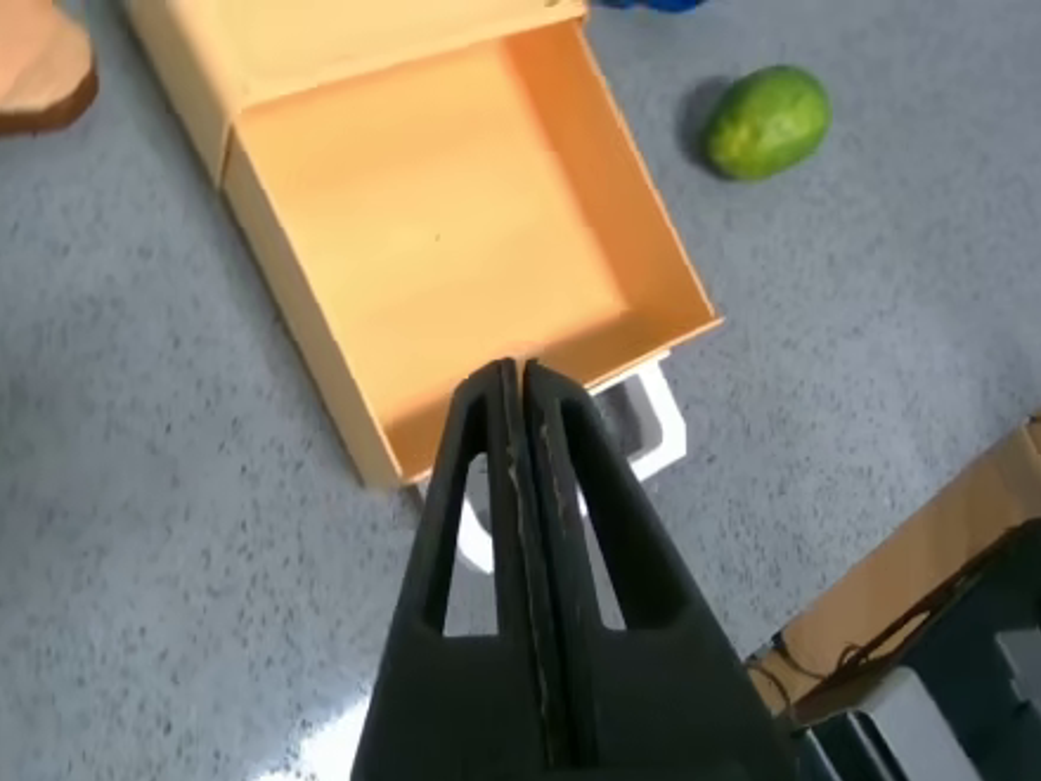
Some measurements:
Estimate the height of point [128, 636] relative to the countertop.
about 0.000 m

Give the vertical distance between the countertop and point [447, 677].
about 0.290 m

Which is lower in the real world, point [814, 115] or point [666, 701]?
point [814, 115]

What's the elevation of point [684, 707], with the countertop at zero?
about 0.303 m

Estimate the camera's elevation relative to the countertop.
about 0.364 m

